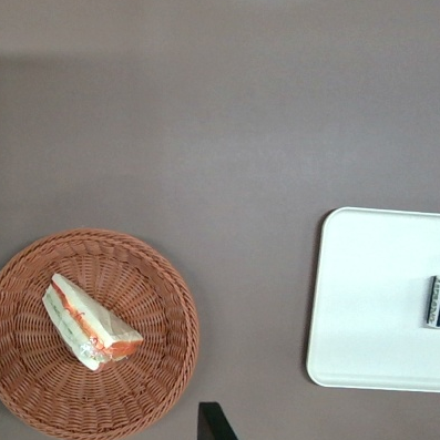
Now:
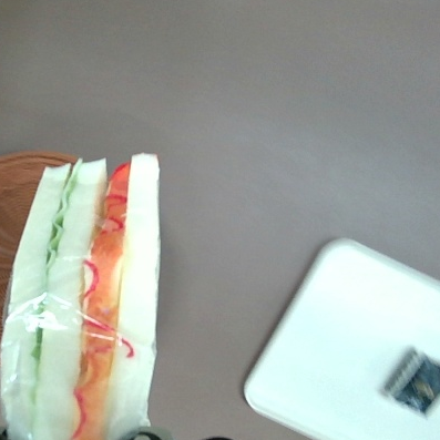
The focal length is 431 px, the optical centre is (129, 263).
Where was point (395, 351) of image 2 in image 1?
[420, 286]
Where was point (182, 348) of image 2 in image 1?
[237, 358]
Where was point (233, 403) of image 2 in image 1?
[303, 389]
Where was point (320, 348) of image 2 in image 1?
[356, 308]
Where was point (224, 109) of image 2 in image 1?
[190, 139]
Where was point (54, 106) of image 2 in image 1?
[45, 192]
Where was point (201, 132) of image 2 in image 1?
[179, 166]
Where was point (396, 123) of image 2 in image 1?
[335, 98]
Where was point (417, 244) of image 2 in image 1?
[396, 187]
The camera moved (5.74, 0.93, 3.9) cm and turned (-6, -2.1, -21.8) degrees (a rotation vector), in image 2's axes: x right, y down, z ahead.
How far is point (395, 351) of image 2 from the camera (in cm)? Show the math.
Same point in image 1: (420, 286)
Lens distortion: small
With the camera's turn undone = (420, 286) rotated by (6, 2.1, 21.8) degrees = (418, 353)
Shift in x = 418 - 395 = 23 px
Pixels from centre = 418 - 129 = 289 px
Depth = (focal length · move right - pixels from centre · move ahead) / shift = (431 · 5.74 - 289 · 3.9) / 23 = (2473.94 - 1127.1) / 23 = 1346.84 / 23 = 58.6 cm
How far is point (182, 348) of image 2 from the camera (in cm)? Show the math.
Same point in image 1: (237, 358)
Lens distortion: small
With the camera's turn undone = (237, 358) rotated by (6, 2.1, 21.8) degrees = (217, 349)
Shift in x = 217 - 182 = 35 px
Pixels from centre = 217 - 129 = 88 px
Depth = (focal length · move right - pixels from centre · move ahead) / shift = (431 · 5.74 - 88 · 3.9) / 35 = (2473.94 - 343.2) / 35 = 2130.74 / 35 = 60.9 cm
